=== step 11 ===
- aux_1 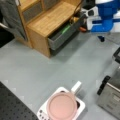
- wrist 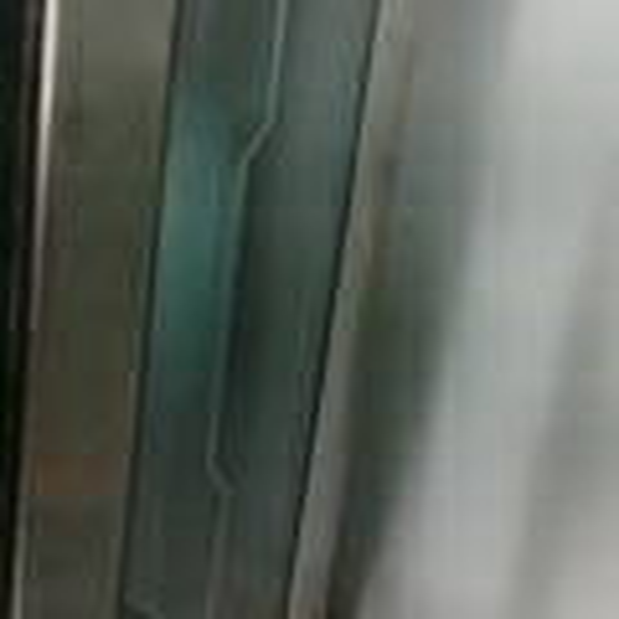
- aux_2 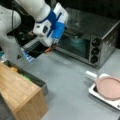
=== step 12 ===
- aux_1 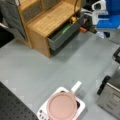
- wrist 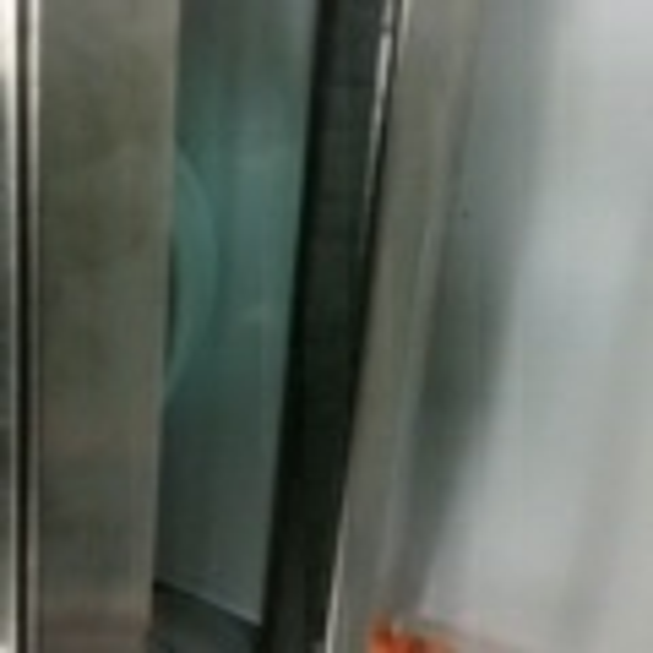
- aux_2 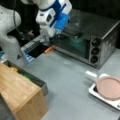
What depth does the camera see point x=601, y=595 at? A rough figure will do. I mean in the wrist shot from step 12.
0.31 m
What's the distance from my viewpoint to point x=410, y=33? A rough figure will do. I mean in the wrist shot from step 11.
0.24 m
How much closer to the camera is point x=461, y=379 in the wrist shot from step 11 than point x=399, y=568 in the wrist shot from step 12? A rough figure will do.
0.06 m
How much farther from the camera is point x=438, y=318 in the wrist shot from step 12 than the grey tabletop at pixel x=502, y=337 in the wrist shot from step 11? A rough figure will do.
0.04 m
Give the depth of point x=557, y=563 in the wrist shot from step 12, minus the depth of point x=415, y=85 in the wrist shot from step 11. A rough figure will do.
0.05 m
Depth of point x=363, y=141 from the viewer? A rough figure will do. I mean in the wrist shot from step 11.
0.23 m
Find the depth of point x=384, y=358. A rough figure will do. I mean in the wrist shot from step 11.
0.29 m
